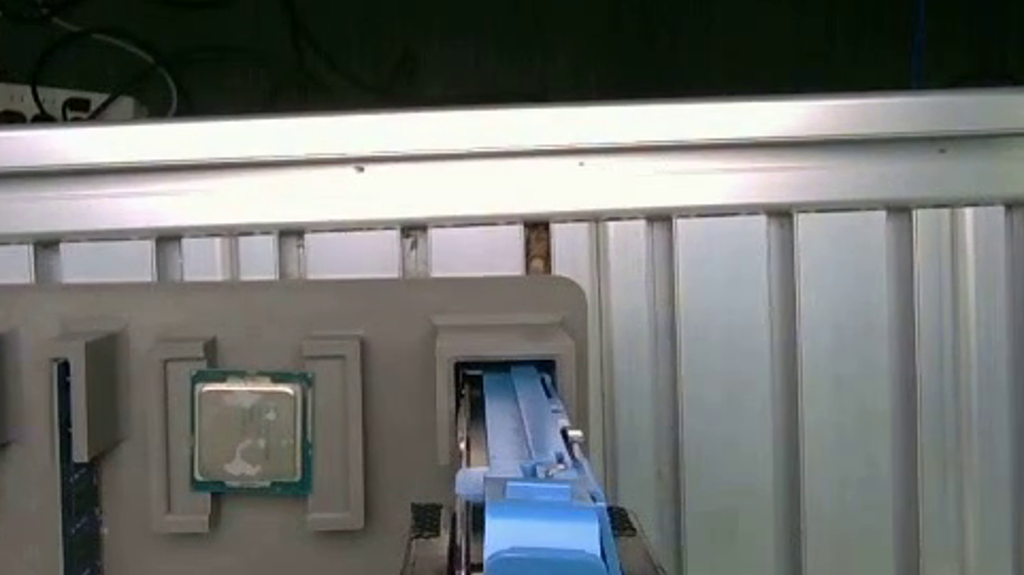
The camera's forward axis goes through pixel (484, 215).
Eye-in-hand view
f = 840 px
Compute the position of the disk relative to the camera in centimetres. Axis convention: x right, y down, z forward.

(0.7, 4.6, 16.9)

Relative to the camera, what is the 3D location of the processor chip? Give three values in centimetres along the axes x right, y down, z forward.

(-7.0, 6.5, 25.3)

